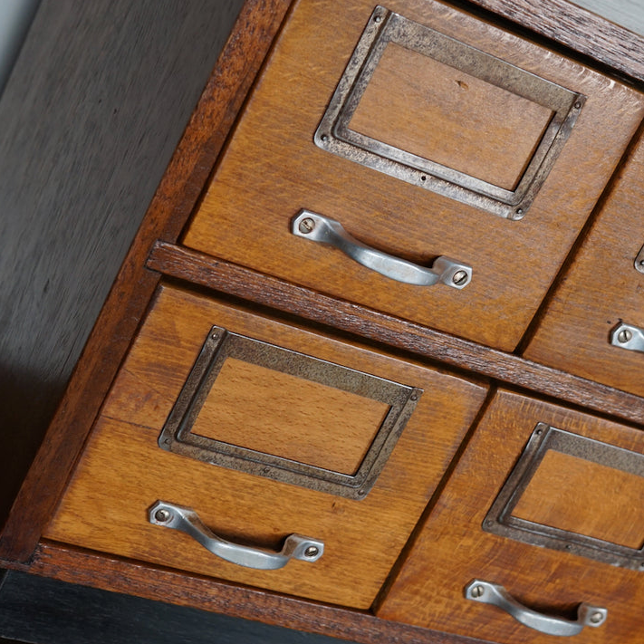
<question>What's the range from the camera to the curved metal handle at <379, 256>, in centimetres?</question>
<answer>77.0</answer>
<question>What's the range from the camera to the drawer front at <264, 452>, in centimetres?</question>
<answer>80.6</answer>
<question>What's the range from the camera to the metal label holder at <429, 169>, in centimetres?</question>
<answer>77.1</answer>
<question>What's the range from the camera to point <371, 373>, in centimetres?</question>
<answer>80.3</answer>
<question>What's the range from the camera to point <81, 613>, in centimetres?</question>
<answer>83.3</answer>
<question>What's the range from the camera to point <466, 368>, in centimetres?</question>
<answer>82.2</answer>
